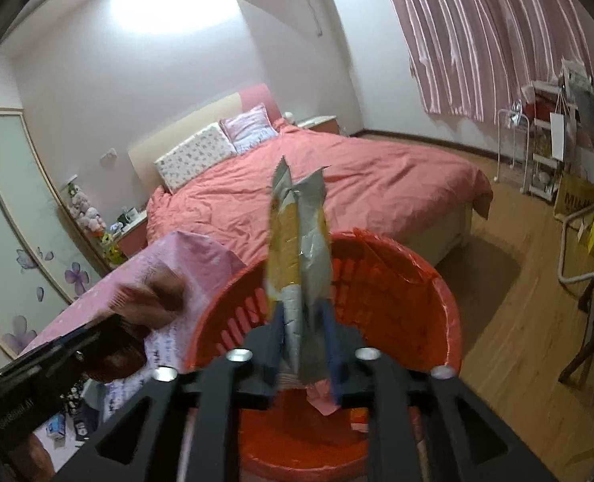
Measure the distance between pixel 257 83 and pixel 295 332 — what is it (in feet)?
8.219

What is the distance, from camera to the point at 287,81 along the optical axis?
84.12 inches

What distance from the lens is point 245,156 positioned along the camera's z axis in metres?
1.817

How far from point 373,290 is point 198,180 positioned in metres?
1.779

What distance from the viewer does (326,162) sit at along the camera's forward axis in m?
1.171

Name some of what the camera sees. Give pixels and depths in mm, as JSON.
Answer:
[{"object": "orange basket", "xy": [436, 306], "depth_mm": 181}]

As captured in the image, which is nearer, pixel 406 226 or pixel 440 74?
pixel 406 226

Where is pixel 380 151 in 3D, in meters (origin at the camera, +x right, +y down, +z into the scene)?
(0.390, -0.427, 1.069)

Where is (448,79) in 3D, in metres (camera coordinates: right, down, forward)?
(1.238, -1.352, 1.419)

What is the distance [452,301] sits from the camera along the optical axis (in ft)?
0.550

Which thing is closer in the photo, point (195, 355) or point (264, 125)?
point (195, 355)

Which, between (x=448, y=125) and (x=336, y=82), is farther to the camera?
(x=336, y=82)

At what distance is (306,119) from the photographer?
2400 millimetres

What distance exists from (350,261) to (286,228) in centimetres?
18.0

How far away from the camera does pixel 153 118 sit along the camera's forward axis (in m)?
1.710

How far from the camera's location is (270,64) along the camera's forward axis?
78.02 inches

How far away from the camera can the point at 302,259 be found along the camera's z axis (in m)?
0.124

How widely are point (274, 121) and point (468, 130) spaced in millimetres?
1794
